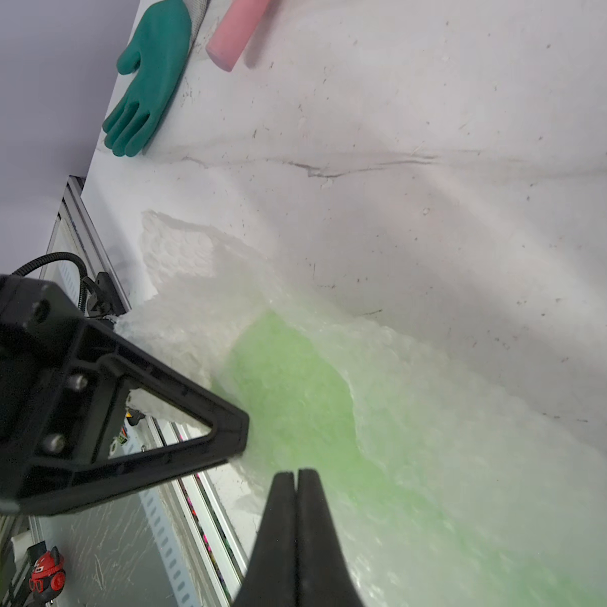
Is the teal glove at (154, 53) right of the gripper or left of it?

Left, as far as I can tell.

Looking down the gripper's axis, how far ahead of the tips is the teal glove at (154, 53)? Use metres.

Looks like 0.386 metres.

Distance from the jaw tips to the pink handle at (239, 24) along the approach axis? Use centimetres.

About 27.2 centimetres along the axis.

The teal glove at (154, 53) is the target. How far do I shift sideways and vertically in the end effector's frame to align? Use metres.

It's 0.156 metres left and 0.145 metres up in the gripper's frame.

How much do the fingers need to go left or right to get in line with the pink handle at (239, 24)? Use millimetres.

Probably 45 millimetres left.

